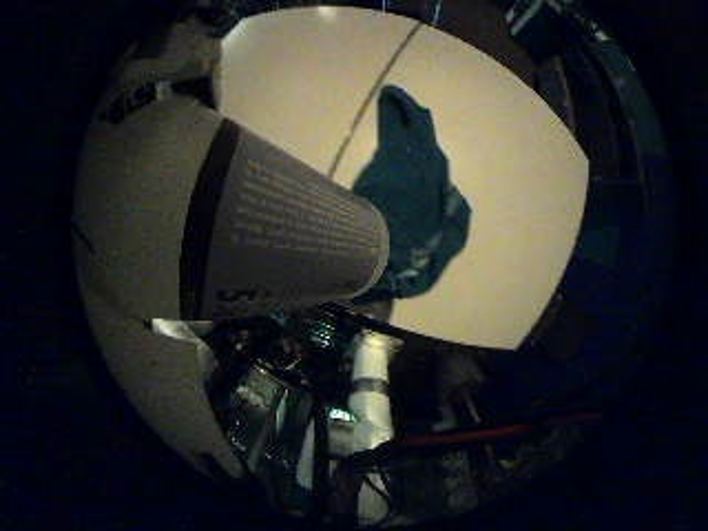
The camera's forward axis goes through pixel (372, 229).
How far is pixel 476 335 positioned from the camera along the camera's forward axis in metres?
0.385

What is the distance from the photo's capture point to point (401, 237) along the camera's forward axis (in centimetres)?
32.9

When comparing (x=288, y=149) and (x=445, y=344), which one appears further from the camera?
(x=445, y=344)

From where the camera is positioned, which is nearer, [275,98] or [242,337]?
[275,98]

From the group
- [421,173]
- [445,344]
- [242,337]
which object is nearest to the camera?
[421,173]

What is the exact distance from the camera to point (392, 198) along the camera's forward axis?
32.6cm

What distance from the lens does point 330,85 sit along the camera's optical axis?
315mm

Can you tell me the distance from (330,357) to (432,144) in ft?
2.236

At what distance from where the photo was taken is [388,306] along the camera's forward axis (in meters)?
0.373

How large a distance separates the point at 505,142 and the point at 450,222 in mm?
273

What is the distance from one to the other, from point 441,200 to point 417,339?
1.640 m

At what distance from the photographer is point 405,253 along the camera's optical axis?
33.2 cm

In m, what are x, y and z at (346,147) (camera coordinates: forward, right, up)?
(0.335, -0.064, 0.163)

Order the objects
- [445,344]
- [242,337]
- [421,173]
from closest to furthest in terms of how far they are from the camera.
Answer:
[421,173], [242,337], [445,344]

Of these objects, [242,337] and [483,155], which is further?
[242,337]

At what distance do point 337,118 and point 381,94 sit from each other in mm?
115

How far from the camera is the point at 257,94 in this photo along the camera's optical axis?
0.315 m

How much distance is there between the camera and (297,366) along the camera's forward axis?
54.3cm

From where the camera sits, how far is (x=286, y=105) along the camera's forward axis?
320mm

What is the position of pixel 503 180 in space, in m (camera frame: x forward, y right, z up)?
(0.339, 0.314, 0.106)

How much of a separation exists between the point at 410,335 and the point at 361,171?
5.384ft

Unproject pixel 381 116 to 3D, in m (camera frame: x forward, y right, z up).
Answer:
(0.324, 0.012, 0.233)

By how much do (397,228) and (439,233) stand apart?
0.089 meters
